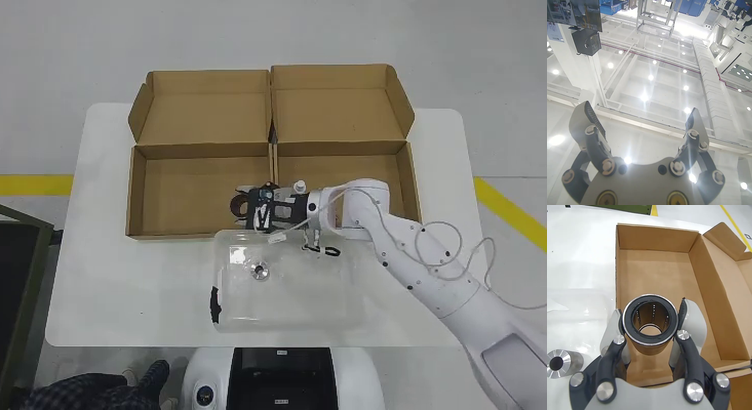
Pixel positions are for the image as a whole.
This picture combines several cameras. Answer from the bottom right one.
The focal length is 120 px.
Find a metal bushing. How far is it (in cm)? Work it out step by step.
Position in the image: (558, 363)
Edge pixels: (562, 349), (562, 376)
Size in the image = 376 - 349 = 27 px
True size ≈ 3.5 cm
Depth = focal length × true size / size in the image = 120 × 3.5 / 27 = 15.6 cm
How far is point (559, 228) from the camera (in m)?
0.313
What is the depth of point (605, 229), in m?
0.340
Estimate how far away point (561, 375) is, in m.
0.150
